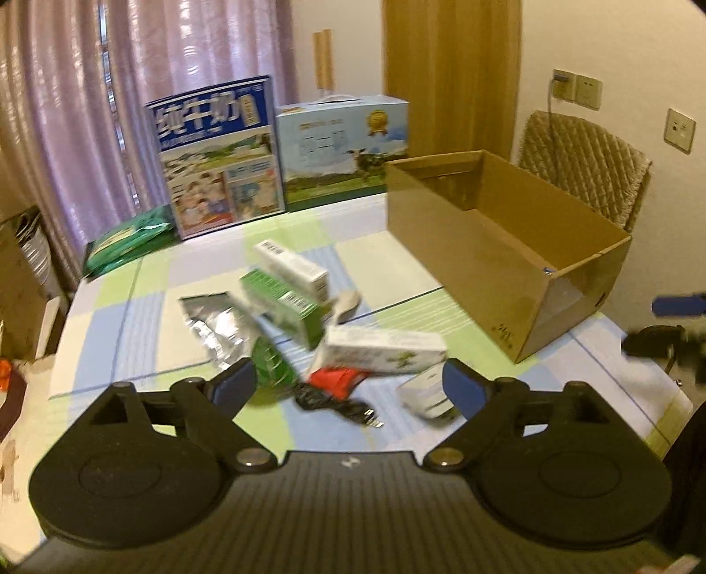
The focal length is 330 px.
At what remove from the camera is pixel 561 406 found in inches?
3.06

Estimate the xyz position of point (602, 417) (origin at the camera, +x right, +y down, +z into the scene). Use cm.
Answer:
(6.9, 3.7, 6.5)

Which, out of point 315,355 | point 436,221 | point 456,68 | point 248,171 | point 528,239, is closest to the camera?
point 315,355

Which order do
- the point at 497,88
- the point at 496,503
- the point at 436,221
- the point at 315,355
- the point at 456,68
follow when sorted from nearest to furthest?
1. the point at 496,503
2. the point at 315,355
3. the point at 436,221
4. the point at 456,68
5. the point at 497,88

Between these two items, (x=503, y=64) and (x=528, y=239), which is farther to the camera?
(x=503, y=64)

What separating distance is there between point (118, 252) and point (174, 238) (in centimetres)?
12.0

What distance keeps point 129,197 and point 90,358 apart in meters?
1.20

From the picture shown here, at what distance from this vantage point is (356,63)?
0.77 metres

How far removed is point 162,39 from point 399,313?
1.46 meters

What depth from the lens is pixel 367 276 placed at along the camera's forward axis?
484mm

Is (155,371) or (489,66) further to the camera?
(489,66)

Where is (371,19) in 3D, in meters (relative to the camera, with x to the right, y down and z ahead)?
(0.050, -0.653, 0.625)

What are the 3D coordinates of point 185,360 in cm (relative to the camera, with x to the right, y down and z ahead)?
(-20.7, 9.7, 36.7)

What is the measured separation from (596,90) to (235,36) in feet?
4.45

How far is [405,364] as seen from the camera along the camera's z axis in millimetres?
334

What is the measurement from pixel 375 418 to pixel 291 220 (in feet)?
1.41

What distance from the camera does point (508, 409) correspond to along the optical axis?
0.257 feet

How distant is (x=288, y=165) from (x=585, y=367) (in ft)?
1.92

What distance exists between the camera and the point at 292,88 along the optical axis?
1286 mm

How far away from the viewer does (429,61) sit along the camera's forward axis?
0.69m

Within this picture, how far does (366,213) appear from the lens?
630mm

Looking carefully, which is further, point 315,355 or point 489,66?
point 489,66

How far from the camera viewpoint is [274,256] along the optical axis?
1.341ft
